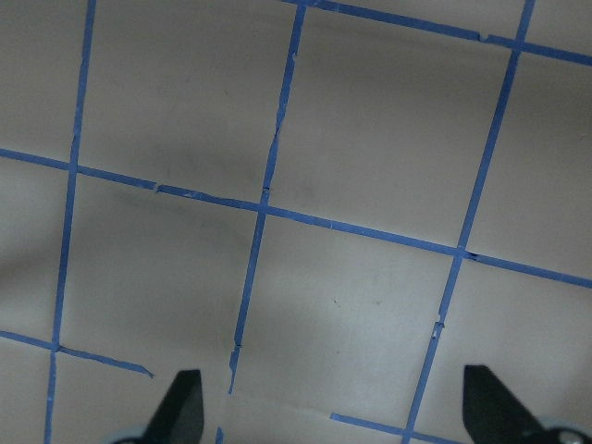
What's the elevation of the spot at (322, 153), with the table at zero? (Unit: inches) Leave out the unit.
0.0
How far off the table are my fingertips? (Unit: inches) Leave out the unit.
14.1
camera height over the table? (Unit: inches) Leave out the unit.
20.0
